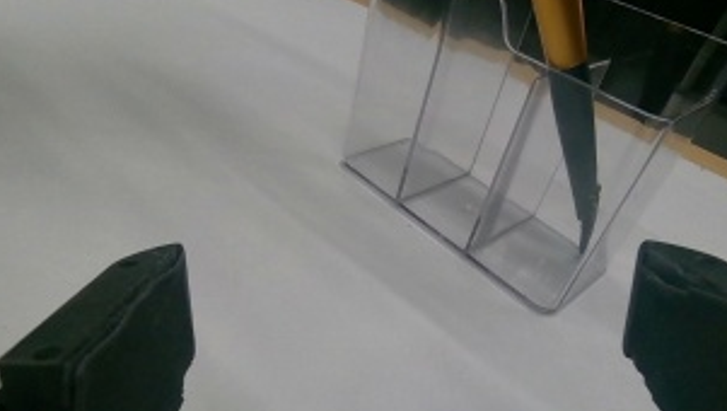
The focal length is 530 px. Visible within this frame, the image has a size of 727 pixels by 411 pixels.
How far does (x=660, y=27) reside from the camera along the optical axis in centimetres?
20.1

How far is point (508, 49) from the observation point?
18.2 centimetres

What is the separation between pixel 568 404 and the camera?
17.3 cm

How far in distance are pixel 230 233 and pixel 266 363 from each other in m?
0.065

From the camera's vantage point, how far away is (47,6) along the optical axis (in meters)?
0.358

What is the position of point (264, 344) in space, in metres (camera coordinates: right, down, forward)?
(-0.032, 0.045, 0.169)

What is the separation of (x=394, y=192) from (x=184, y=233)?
0.314ft

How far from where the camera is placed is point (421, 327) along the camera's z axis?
0.189 m

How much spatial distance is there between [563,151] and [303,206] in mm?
111

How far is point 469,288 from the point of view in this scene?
8.34 inches

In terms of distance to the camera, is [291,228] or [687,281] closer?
[687,281]

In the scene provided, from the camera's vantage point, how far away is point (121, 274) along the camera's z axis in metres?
0.079

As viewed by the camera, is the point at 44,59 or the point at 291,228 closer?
the point at 291,228

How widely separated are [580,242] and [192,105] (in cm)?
21.0

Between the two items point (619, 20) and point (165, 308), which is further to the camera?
point (619, 20)

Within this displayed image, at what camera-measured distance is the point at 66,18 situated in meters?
0.347

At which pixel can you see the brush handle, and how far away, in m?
(559, 18), 0.163 m

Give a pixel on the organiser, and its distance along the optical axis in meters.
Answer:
(457, 102), 0.204 meters

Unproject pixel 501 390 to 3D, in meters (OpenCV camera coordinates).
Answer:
(0.046, 0.062, 0.173)
